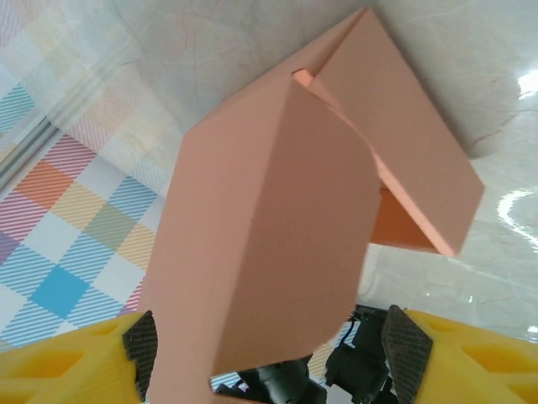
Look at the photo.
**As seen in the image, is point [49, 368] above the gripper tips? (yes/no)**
No.

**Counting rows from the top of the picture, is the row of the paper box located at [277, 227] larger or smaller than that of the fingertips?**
Smaller.

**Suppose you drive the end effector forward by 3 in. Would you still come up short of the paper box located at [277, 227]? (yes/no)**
No.

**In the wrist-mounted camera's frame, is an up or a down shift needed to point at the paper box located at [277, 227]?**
up

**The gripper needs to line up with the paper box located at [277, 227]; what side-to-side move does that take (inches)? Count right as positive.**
+0.1

